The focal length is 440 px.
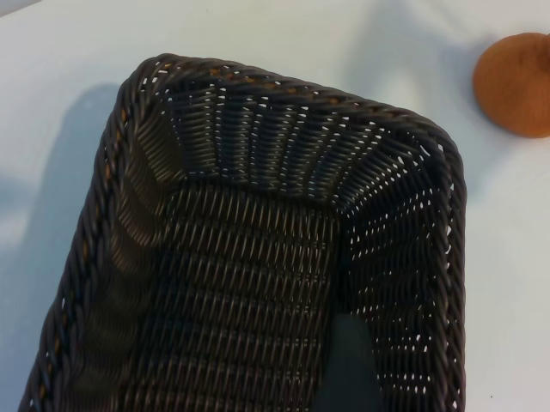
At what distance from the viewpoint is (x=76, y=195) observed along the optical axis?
297 millimetres

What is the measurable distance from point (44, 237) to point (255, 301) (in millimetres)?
139

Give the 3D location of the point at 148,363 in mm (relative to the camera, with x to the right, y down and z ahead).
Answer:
(-77, 98, 260)

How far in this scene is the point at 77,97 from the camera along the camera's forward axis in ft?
1.065

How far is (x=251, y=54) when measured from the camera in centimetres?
36.4

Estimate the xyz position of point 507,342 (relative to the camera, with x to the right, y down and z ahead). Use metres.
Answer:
(0.156, 0.102, 0.309)

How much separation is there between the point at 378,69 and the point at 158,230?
0.748 ft

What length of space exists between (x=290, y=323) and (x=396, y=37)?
0.269 m

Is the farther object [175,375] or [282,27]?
[282,27]

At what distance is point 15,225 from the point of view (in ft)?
0.926

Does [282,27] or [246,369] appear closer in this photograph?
[246,369]

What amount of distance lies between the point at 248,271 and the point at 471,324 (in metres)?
0.159

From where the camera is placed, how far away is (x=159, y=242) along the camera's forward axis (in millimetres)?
287

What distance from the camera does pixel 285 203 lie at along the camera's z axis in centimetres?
31.4

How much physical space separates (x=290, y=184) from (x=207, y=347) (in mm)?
120

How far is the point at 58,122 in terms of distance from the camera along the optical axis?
0.315 meters

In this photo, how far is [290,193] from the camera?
318mm

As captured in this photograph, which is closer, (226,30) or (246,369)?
(246,369)

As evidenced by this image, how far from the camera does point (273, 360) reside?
27.4cm

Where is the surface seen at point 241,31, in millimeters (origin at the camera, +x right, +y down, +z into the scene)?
(-33, -136, 372)

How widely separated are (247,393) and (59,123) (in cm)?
22.2
